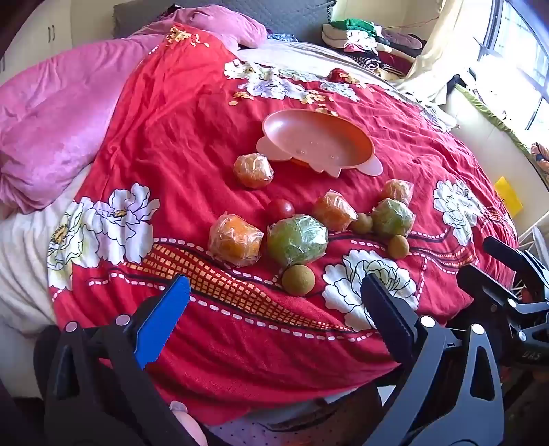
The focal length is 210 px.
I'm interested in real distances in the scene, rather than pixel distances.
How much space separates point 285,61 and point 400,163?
700mm

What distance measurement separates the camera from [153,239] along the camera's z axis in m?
0.169

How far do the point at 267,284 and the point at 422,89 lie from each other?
199.0 centimetres

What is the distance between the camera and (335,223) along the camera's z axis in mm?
195

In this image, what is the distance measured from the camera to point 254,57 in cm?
67.7

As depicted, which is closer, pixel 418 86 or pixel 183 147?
pixel 183 147

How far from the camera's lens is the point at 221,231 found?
6.13 inches

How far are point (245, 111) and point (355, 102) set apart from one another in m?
0.273

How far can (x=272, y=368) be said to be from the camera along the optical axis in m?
0.145

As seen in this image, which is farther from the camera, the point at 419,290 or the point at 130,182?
the point at 130,182

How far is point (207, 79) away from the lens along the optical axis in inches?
15.05

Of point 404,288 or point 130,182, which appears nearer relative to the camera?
point 404,288

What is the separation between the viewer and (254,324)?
15.3 centimetres

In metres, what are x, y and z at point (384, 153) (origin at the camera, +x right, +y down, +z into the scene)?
(0.173, -0.104, 0.288)

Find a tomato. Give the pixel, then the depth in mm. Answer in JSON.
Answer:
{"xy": [280, 210], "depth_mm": 198}

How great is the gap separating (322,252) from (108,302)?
197 mm

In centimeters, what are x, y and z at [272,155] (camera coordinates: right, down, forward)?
(-0.2, -7.2, 23.1)

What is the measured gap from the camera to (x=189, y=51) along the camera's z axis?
0.313 meters
